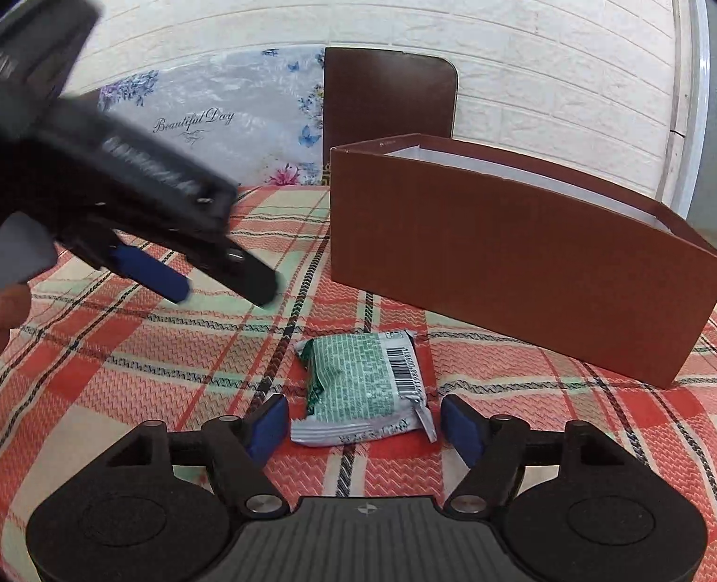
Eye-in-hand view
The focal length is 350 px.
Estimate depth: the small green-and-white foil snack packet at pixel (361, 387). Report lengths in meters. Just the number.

0.143

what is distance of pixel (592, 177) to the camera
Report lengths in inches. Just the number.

11.2

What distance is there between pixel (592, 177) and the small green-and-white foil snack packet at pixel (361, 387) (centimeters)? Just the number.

31.7

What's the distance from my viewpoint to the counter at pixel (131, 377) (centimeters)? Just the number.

16.4

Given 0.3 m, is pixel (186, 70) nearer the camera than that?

no

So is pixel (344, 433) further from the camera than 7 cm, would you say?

yes

